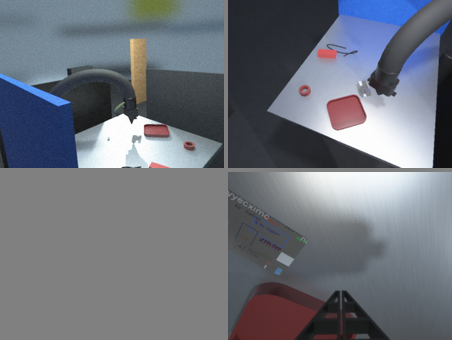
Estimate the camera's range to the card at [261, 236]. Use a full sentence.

In camera coordinates, the card at [261, 236] has a depth of 5.8 in.

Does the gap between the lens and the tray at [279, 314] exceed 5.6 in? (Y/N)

Y

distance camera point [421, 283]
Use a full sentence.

The distance between the camera and point [421, 283] comes out to 7.0 in.

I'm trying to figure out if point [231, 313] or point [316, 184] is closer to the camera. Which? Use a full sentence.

Between point [231, 313] and point [316, 184], the lens is nearest to point [316, 184].

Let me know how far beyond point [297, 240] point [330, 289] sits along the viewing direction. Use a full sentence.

The offset in depth of point [330, 289] relative to point [297, 240] is 1.4 in.

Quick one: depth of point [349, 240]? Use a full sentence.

The depth of point [349, 240] is 5.8 in.

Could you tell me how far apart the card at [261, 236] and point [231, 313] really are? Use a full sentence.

Between the card at [261, 236] and point [231, 313], the distance is 5.1 in.

